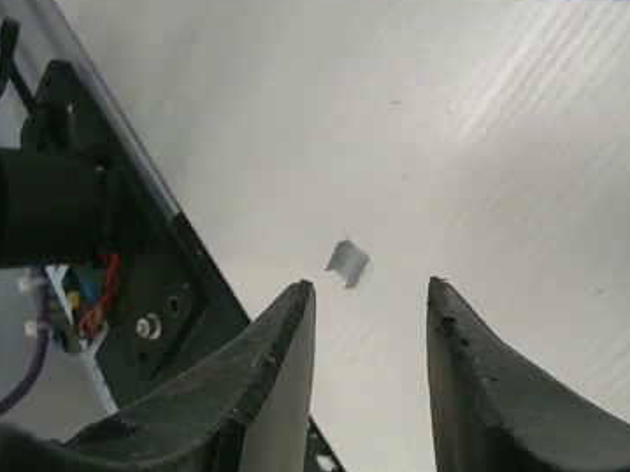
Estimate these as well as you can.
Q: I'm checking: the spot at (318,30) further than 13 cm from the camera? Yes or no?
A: yes
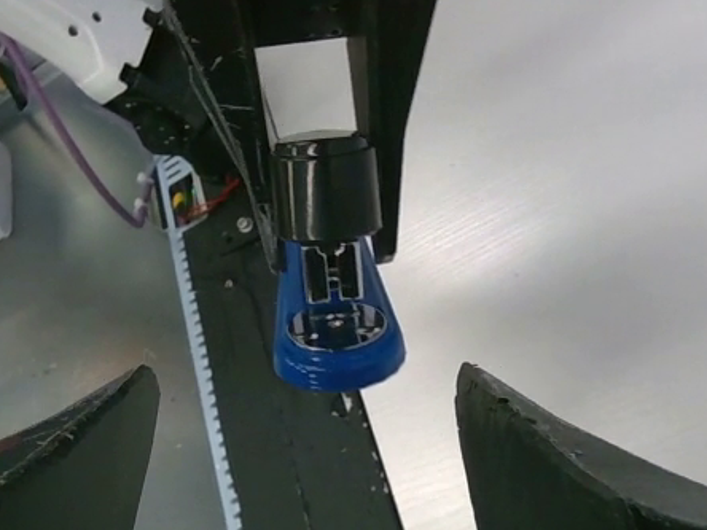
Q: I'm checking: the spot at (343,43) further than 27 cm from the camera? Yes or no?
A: yes
